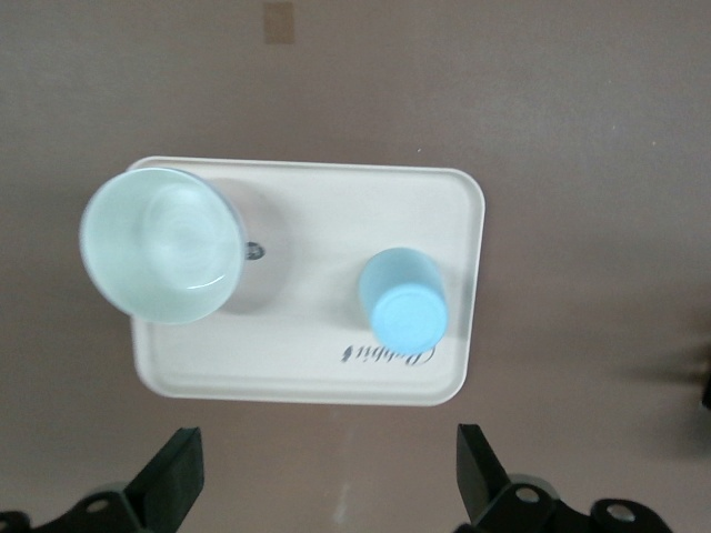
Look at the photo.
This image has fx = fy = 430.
**Question:** Find the tray. Give the pixel, then the depth in mm. Write 'not visible' for anything that's not in the picture.
**Answer:** (300, 361), 405 mm

**Question:** How much further from the camera does pixel (624, 439) appear to be than pixel (193, 64) in mm?
**Answer:** ~95 mm

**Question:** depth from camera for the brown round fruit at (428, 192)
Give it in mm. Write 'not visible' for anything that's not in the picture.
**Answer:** not visible

